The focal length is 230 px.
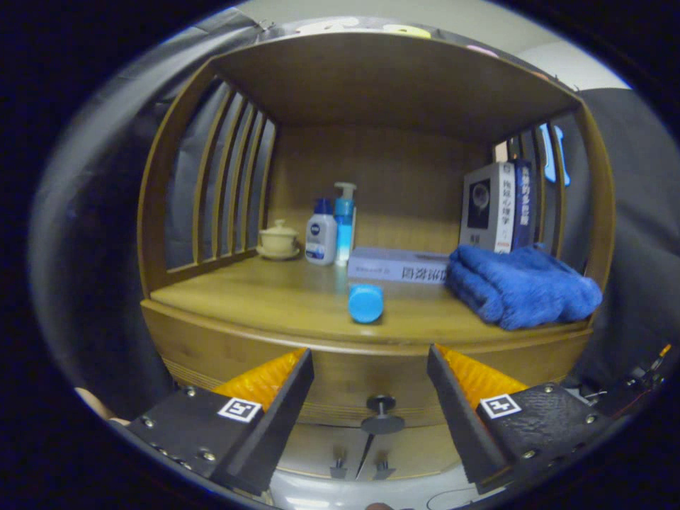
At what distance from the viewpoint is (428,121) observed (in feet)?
1.320

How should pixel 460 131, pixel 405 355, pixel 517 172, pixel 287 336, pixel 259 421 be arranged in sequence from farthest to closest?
pixel 460 131 → pixel 517 172 → pixel 287 336 → pixel 405 355 → pixel 259 421

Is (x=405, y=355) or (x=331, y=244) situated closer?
(x=405, y=355)

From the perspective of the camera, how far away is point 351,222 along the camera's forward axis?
17.90 inches

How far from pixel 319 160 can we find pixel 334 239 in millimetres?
232

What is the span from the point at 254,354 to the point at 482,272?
24.4cm

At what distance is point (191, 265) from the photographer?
286mm

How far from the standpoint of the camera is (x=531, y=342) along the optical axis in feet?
0.490

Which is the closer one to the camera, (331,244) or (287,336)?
(287,336)

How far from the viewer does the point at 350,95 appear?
1.099 feet

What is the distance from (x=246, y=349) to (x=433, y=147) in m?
0.576

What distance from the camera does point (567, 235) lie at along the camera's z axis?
0.223 m

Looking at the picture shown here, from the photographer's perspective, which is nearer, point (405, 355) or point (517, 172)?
point (405, 355)

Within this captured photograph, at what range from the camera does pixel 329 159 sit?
49.9 cm

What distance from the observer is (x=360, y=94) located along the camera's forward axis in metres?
0.329

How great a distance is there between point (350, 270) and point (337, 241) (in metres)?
0.109

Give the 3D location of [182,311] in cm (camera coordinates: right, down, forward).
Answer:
(-16.4, 6.2, 19.0)

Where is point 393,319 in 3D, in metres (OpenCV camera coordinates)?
(0.050, 0.070, 0.208)

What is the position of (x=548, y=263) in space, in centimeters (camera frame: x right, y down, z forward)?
(28.0, 1.0, 22.0)

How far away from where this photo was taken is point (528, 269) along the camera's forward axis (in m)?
0.207

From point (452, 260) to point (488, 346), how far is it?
0.586ft

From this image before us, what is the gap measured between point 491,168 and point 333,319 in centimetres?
39.8

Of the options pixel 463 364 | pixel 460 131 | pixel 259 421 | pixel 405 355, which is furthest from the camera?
pixel 460 131
